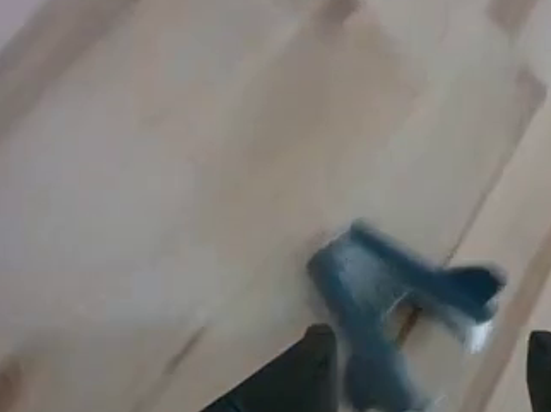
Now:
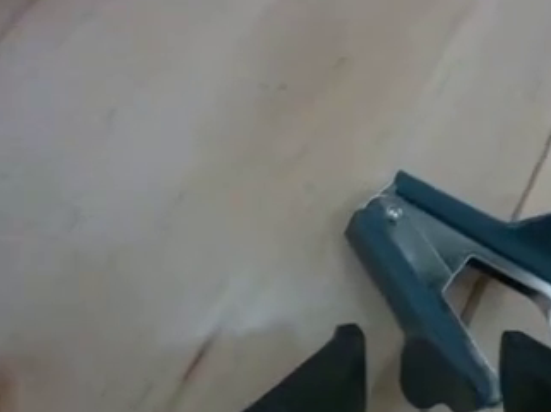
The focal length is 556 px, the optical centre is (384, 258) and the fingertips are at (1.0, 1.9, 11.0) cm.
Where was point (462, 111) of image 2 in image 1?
[412, 172]
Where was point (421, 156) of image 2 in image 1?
[374, 207]
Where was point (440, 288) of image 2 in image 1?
[381, 316]
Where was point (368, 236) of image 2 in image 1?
[326, 271]
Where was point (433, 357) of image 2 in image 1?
[371, 370]
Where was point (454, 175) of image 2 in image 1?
[403, 223]
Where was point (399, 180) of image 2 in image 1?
[354, 227]
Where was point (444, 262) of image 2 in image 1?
[385, 295]
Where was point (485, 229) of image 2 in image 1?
[420, 272]
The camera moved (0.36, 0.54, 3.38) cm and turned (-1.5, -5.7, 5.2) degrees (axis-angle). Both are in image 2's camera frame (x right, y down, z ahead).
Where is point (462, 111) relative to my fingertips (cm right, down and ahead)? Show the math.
Match in image 1: (412, 172)
Lens distortion: small
Corrected for the turn = (412, 172) rotated by (1.5, 5.7, -5.2) degrees = (459, 151)
Shift in y = 151 - 111 = 40 px
Pixels from centre = 151 - 258 = -107 px
Depth = (focal length * move down - pixels from centre * move ahead) / shift = (556 * 0.54 - (-107) * 3.38) / 40 = (300.24 - (-361.66)) / 40 = 661.9 / 40 = 16.5 cm
Right of the camera = (x - centre x) * depth / focal length = (462 - 384) * 16.5 / 556 = 2.3 cm
Down from the camera = (y - centre y) * depth / focal length = (111 - 258) * 16.5 / 556 = -4.4 cm
From the fingertips = (right, down, depth) - fingertips = (2.3, -4.4, 16.5) - (1.0, 1.9, 11.0) = (1.3, -6.3, 5.5) cm
Would closing now pinch that exact spot? no
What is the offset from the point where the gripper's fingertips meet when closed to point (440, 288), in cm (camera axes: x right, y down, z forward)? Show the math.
Match in image 1: (381, 316)
Lens distortion: small, but there's too little parallax to triangulate reliably
Depth ≈ 13.2 cm
Right of the camera = (x - centre x) * depth / focal length = (440 - 384) * 13.2 / 556 = 1.3 cm
Down from the camera = (y - centre y) * depth / focal length = (288 - 258) * 13.2 / 556 = 0.7 cm
From the fingertips = (right, down, depth) - fingertips = (1.3, 0.7, 13.2) - (1.0, 1.9, 11.0) = (0.3, -1.2, 2.2) cm
Would closing now pinch that exact spot? no
